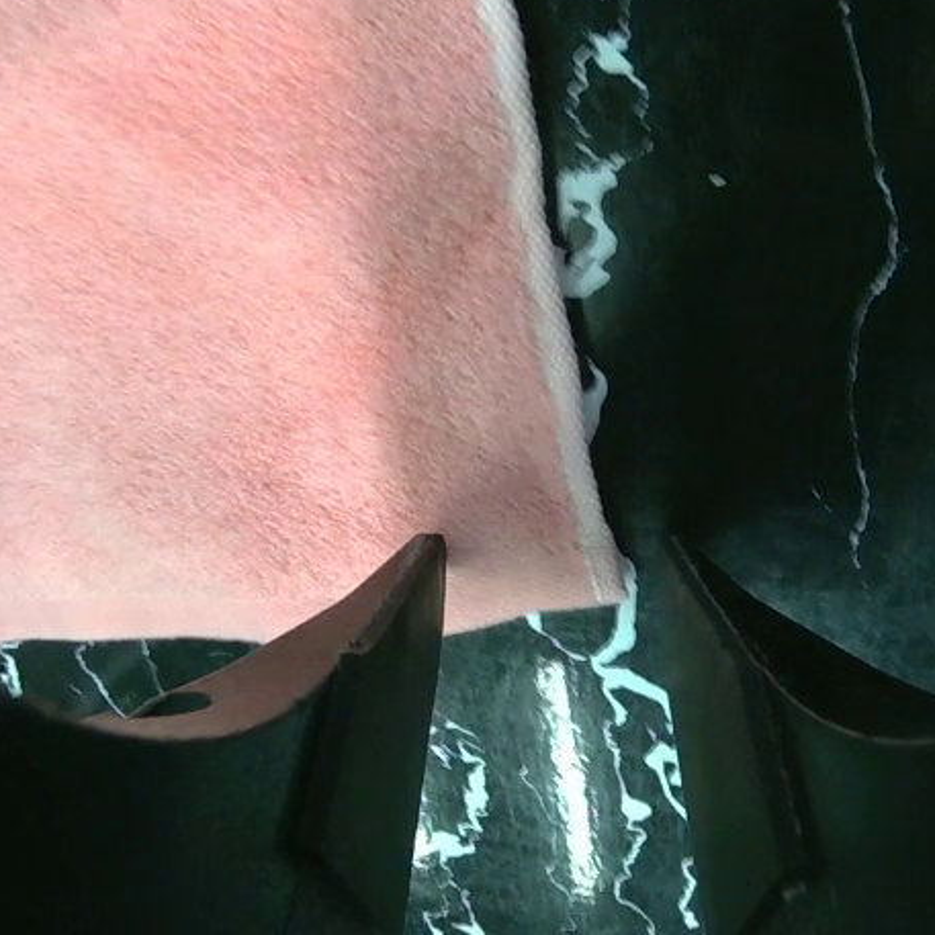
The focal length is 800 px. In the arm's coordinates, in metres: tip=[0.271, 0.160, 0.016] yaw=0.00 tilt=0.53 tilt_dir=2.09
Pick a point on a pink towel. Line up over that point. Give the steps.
Pink towel: at (234, 330)
Spot straight below the gripper: (557, 543)
Gap right in the image ≈ -0.061 m
Gap up in the image ≈ 0.039 m
Image right, in the arm's axes = (cos(yaw), sin(yaw)) = (cos(0.00), sin(0.00)) = (1.000, 0.000)
Image up, in the arm's axes = (-sin(yaw), cos(yaw)) = (0.000, 1.000)
Move = gap right × image right + gap up × image up = -0.061 × (1.000, 0.000) + 0.039 × (0.000, 1.000) = (-0.061, 0.039) m
New position = tip + move = (0.271, 0.160) + (-0.061, 0.039) = (0.210, 0.199) m
Distance to move = √((-0.061)² + 0.039²) = 0.072 m
Already lined up (within 0.02 m)? 0.072 ≥ 0.02, so no
